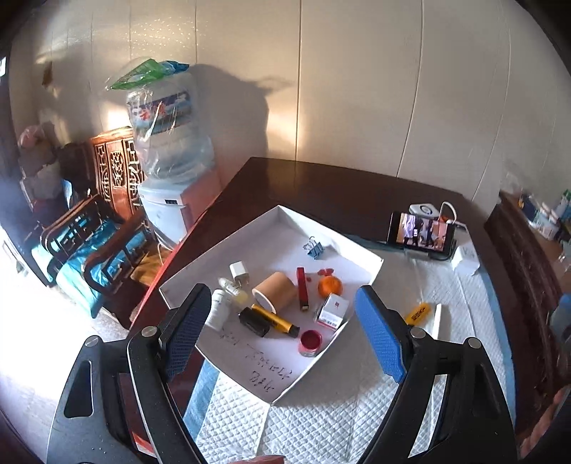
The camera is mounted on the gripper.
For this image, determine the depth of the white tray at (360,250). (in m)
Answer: It's about 0.384 meters away.
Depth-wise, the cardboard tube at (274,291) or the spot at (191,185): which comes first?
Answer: The cardboard tube at (274,291), it seems.
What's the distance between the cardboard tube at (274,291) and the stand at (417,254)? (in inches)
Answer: Straight line: 12.5 inches.
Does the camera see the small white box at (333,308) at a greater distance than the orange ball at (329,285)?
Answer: nope
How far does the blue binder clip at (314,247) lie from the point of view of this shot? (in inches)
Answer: The depth is 16.2 inches.
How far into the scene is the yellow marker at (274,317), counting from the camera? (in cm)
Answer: Maybe 29.9 centimeters.
